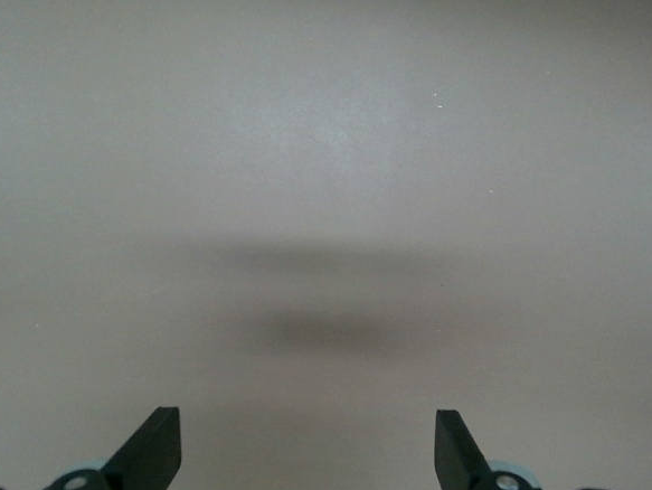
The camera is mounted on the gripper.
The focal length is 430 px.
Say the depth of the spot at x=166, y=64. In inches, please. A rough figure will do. 17 inches
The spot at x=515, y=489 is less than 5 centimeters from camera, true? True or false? false
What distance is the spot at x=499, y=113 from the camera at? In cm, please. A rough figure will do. 44 centimeters
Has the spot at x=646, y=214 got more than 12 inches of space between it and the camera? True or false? true
